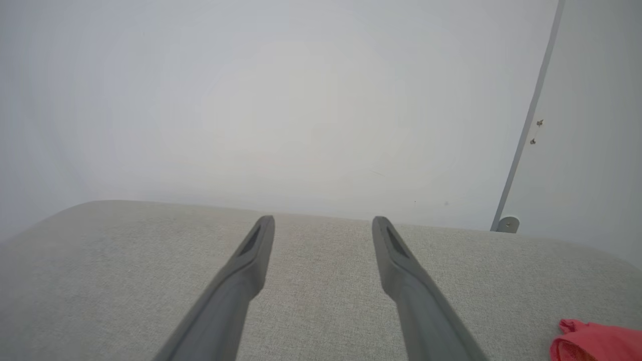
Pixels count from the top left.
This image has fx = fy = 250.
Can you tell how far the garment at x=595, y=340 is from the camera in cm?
17.6 cm
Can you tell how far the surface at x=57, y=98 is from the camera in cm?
63.0 cm
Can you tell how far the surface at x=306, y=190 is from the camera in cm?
59.9 cm
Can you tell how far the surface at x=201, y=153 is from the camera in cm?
62.0 cm
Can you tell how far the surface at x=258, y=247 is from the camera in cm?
9.2 cm
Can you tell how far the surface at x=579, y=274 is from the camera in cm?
28.0 cm
